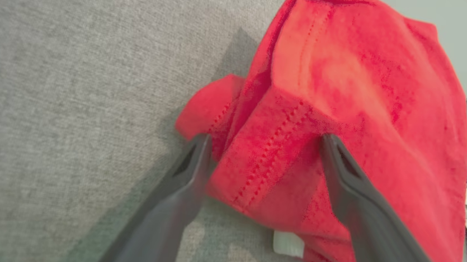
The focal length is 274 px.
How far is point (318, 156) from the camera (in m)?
0.114
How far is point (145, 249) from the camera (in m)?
0.065
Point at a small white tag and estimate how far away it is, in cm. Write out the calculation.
Location: (287, 243)
Endpoints: (273, 241), (304, 246)
Span in pixels = sqrt((304 - 273)^2 + (246 - 241)^2) = 31 px
True span: about 1.5 cm
Depth = focal length * true span / span in pixels = 274 * 1.5 / 31 = 13.3 cm
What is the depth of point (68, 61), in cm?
9.5
